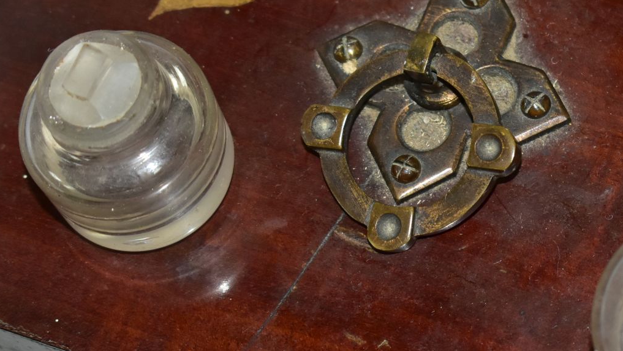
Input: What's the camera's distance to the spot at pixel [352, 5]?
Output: approximately 42.7 centimeters
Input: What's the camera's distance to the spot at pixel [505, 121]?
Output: approximately 40.9 centimeters
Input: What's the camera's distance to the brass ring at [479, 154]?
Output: approximately 40.1 centimeters
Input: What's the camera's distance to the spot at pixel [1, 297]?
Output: approximately 40.9 centimeters
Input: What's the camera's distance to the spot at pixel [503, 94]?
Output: approximately 41.2 centimeters
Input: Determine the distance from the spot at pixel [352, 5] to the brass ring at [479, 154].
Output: approximately 5.3 centimeters
